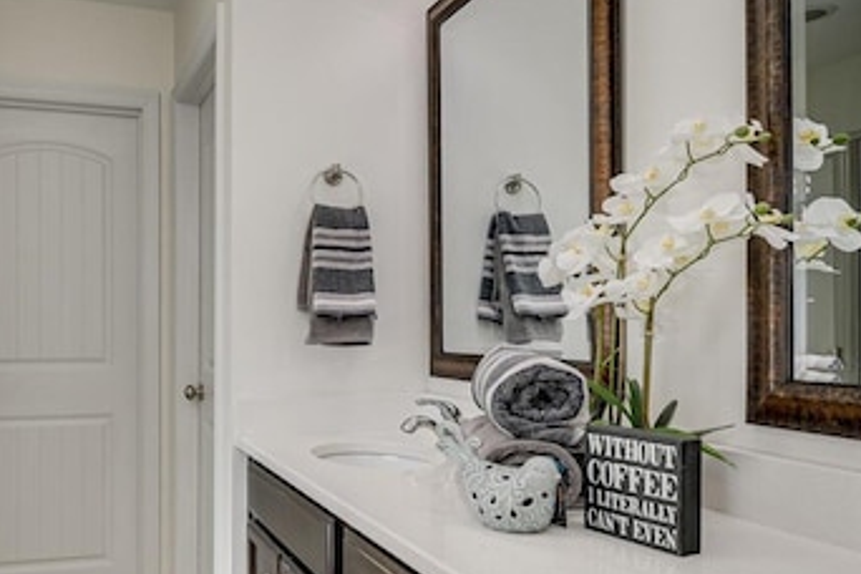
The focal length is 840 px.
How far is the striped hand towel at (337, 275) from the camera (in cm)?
224.4
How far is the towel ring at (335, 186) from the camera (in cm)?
234.0
